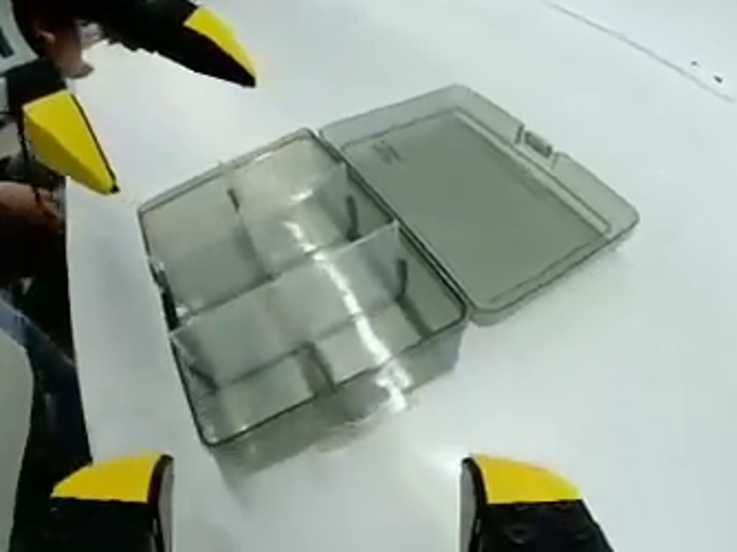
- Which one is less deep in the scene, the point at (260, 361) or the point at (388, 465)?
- the point at (388, 465)
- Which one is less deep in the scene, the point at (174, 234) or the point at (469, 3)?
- the point at (174, 234)
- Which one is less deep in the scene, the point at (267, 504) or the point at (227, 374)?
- the point at (267, 504)
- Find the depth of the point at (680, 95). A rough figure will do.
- about 33 cm
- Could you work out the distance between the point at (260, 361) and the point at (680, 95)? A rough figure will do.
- about 42 cm
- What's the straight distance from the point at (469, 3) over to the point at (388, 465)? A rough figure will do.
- about 52 cm
